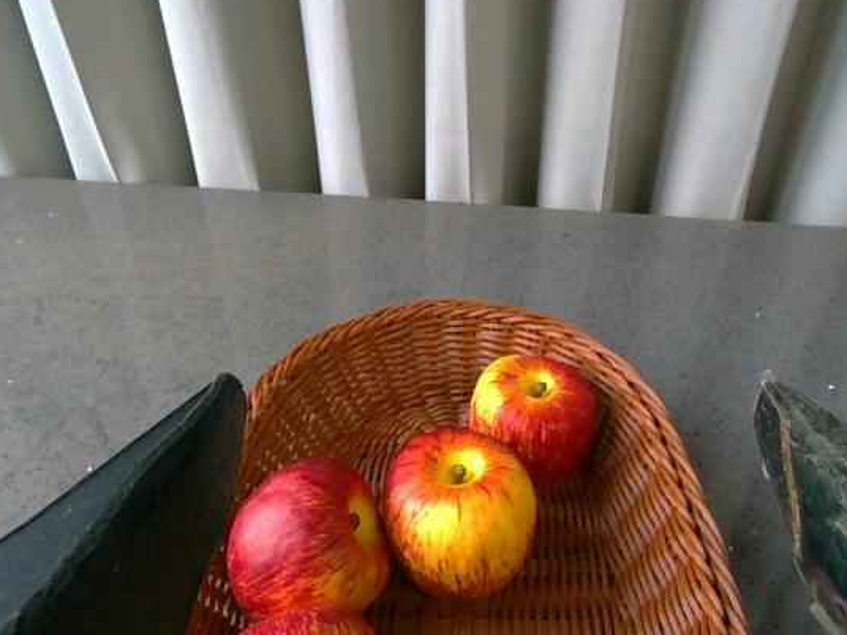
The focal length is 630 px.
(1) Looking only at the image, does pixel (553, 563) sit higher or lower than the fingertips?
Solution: In the image, pixel (553, 563) appears lower than the fingertips.
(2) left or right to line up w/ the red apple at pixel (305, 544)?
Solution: For the red apple at pixel (305, 544), it's left.
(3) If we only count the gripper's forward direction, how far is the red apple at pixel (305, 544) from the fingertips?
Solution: Roughly 8.4 centimetres.
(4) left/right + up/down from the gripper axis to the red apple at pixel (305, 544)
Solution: It's 6.1 centimetres to the left and 15.2 centimetres down.
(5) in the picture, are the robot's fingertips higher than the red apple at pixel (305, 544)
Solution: Yes.
